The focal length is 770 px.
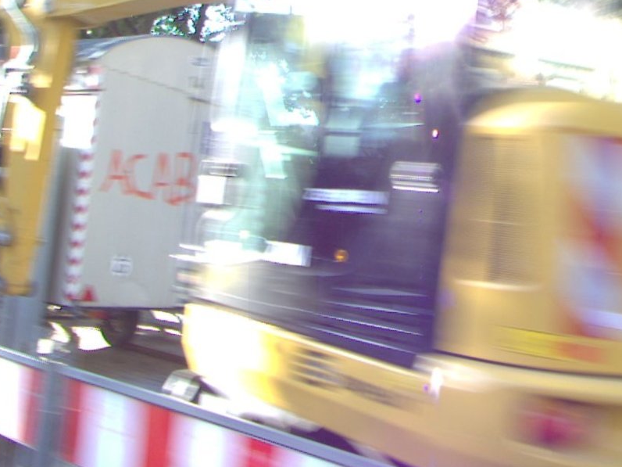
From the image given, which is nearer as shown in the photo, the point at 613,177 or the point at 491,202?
the point at 613,177

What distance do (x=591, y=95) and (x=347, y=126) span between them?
81cm

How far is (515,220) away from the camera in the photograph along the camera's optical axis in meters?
2.03

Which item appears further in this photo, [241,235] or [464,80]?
[241,235]

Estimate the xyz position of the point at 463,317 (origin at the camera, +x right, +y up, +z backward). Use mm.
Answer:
(414, -216, -2030)

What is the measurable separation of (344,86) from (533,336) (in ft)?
3.26

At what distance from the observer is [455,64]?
202 centimetres

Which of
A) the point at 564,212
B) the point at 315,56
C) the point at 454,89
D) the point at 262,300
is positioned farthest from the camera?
the point at 262,300

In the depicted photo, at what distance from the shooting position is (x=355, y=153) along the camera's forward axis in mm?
2409

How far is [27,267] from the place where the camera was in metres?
5.13

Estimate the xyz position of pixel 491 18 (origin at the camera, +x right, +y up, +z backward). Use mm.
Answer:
(501, 569, -2089)

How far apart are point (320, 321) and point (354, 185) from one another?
1.42 ft

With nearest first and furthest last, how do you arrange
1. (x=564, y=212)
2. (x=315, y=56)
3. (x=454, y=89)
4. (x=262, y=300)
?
1. (x=564, y=212)
2. (x=454, y=89)
3. (x=315, y=56)
4. (x=262, y=300)

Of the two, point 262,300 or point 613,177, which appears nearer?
point 613,177

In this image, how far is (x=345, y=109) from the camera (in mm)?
2661

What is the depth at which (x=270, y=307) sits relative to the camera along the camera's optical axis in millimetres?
2662

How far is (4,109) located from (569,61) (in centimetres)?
398

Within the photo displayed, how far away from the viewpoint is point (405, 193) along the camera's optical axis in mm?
2215

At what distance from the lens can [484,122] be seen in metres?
2.10

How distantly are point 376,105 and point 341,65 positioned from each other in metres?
0.17

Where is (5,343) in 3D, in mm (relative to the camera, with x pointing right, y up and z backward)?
(-2338, -828, -6358)

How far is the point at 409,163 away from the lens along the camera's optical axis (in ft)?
7.17

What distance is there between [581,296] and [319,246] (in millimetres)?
853
